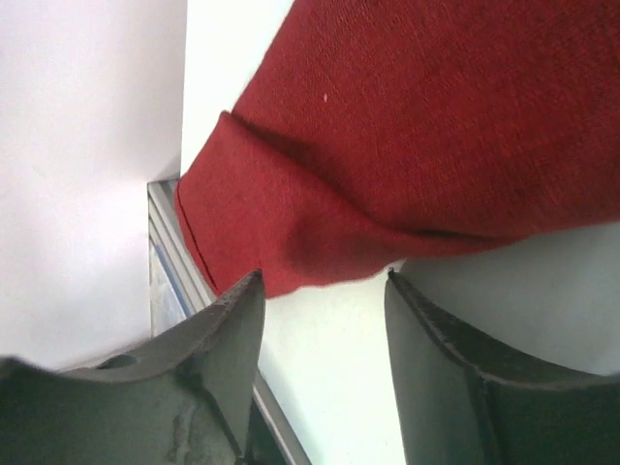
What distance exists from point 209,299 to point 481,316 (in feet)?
0.86

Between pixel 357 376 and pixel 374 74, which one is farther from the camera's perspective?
pixel 357 376

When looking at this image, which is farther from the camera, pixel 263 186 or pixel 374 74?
pixel 263 186

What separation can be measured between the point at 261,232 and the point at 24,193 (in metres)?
0.31

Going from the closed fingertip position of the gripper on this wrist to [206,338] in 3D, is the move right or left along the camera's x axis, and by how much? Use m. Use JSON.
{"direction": "left", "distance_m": 0.027}

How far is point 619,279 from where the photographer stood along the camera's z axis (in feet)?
0.29

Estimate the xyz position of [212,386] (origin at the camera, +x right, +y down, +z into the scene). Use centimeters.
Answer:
(-1.9, 2.9, 8.0)

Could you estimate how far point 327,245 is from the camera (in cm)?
13.9

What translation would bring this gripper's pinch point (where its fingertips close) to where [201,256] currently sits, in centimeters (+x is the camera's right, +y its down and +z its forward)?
(-6.5, -0.4, 8.5)

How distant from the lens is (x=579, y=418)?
0.04m

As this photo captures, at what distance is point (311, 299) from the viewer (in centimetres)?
20.4

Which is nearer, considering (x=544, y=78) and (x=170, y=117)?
(x=544, y=78)

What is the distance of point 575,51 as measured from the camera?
0.220ft

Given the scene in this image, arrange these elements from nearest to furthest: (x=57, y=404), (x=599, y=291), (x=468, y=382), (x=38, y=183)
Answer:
1. (x=57, y=404)
2. (x=468, y=382)
3. (x=599, y=291)
4. (x=38, y=183)

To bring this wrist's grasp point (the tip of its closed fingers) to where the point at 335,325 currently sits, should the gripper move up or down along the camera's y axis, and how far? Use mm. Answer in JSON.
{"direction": "down", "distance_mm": 26}

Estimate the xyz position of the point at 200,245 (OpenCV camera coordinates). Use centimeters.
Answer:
(-6.0, 0.7, 23.3)

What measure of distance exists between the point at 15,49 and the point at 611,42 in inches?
14.50

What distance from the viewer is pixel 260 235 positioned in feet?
0.58

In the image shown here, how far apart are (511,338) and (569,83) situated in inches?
2.83

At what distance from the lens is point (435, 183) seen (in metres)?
0.10

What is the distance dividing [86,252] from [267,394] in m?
0.29

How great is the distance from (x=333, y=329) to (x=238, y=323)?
0.316 feet

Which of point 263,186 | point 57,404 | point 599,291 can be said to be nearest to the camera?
point 57,404

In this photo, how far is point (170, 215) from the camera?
40.4 cm

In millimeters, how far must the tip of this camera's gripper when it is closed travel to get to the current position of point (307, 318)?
68

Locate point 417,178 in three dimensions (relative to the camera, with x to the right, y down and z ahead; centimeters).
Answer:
(2.7, -1.4, 10.4)

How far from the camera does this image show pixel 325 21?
0.11 m
